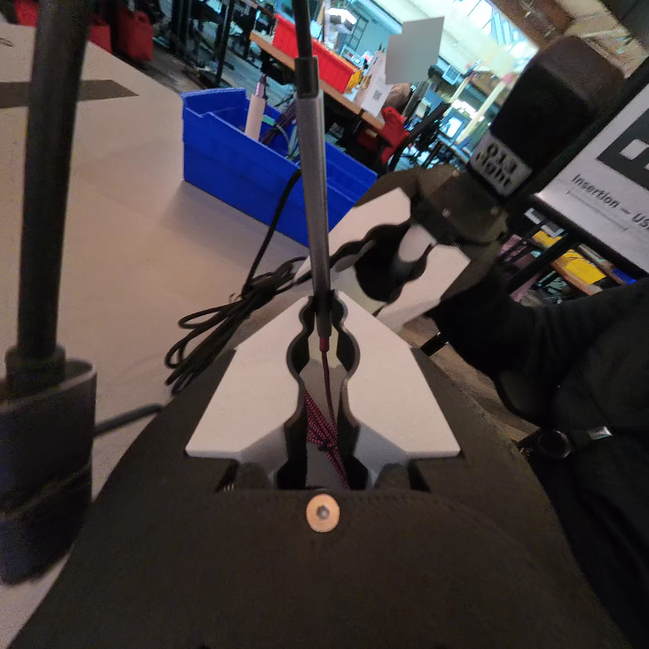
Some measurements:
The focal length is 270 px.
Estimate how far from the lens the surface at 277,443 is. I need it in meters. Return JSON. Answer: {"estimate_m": 0.068}
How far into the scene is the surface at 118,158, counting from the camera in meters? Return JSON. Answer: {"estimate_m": 0.360}
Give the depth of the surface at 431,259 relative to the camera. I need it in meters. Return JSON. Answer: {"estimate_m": 0.182}
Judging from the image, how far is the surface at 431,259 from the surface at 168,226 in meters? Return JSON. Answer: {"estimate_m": 0.303}
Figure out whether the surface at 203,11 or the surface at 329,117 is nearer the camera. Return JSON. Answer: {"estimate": "surface at 329,117"}
